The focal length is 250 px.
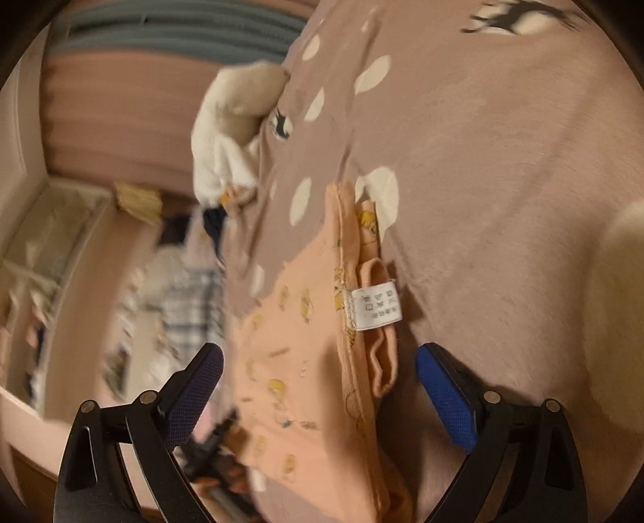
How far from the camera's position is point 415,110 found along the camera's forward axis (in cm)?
13.3

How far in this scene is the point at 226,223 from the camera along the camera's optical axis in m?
0.76

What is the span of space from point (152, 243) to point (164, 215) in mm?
225

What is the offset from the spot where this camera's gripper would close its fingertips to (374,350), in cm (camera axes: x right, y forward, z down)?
(2.2, -2.4, -0.3)

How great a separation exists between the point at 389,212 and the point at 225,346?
67.6cm

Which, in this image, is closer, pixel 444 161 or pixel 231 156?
pixel 444 161

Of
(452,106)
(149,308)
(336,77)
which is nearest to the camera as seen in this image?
(452,106)

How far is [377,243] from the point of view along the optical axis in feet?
0.47

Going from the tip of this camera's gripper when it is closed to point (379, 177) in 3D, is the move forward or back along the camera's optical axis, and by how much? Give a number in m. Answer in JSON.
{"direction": "forward", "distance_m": 0.030}

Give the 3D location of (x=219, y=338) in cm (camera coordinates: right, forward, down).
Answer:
(-34.5, 76.7, 21.2)

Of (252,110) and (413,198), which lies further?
(252,110)

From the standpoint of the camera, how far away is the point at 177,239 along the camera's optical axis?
1.30m

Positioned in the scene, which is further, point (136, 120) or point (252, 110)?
point (136, 120)

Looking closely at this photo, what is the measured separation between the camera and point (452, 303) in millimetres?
91

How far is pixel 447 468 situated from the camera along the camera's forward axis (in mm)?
66

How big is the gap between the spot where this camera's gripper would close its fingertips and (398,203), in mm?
91

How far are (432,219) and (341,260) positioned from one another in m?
0.05

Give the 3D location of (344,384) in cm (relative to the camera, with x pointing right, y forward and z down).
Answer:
(1.0, 10.5, 4.9)

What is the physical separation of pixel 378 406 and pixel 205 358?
79 millimetres

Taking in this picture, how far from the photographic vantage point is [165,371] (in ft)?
2.62

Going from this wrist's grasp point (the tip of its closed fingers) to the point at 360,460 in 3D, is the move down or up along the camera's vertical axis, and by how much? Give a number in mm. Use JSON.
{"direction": "down", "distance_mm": 44}

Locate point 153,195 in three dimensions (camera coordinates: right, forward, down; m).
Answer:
(-1.087, 1.276, -0.519)

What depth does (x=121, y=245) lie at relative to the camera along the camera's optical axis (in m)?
1.33

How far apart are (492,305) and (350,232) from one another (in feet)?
0.29

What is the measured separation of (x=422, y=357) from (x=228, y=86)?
1.910ft

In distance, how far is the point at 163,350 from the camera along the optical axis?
87.0 cm

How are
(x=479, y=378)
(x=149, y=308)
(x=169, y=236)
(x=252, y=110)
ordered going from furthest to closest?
(x=169, y=236) → (x=149, y=308) → (x=252, y=110) → (x=479, y=378)
